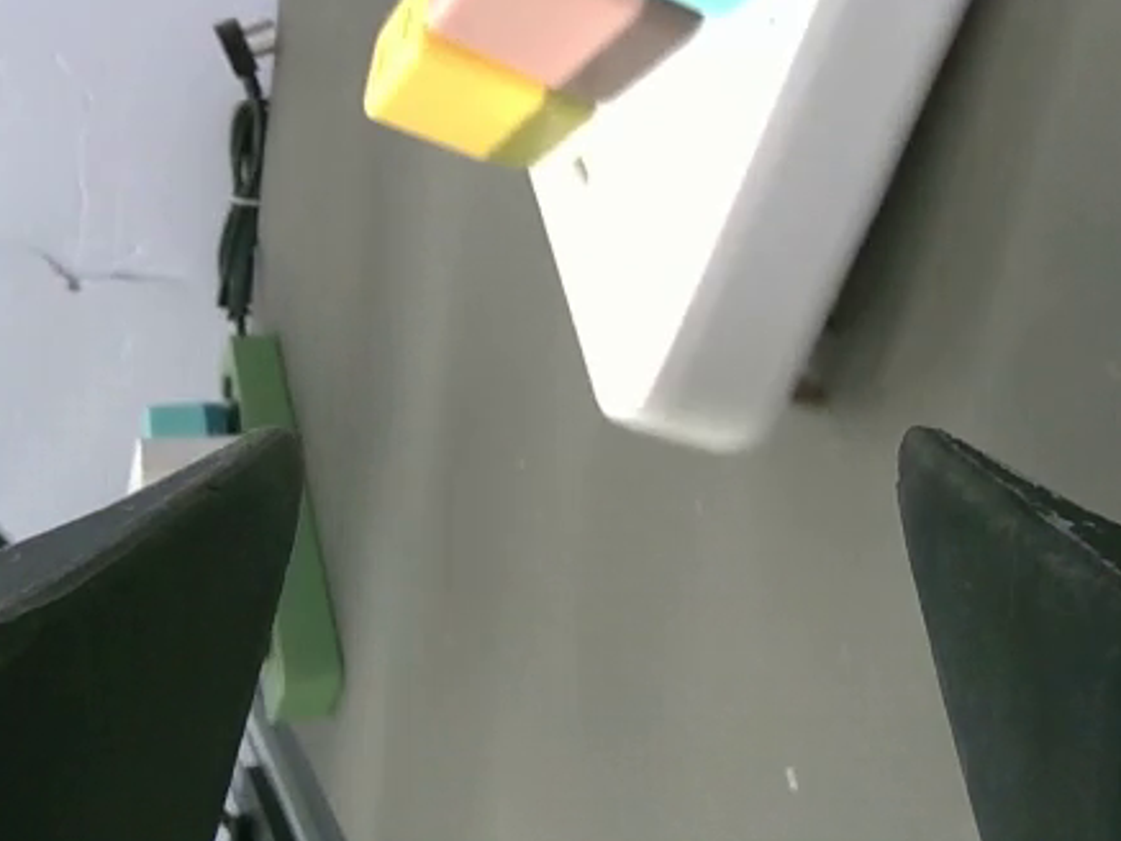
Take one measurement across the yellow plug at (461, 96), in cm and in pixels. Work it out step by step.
True span ≈ 4.7 cm
Edge pixels: (384, 26), (533, 160)
Apparent span = √((533 − 384)² + (160 − 26)²) = 200 px
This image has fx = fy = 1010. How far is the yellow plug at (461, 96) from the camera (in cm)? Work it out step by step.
Depth = focal length × true span ÷ apparent span = 1010 × 4.7 ÷ 200 = 23.7 cm
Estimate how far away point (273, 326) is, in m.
0.665
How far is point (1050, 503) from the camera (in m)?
0.111
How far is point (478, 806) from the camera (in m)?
0.354
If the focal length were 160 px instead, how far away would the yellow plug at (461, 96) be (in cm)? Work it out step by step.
Depth = focal length × true span ÷ apparent span = 160 × 4.7 ÷ 200 = 3.8 cm
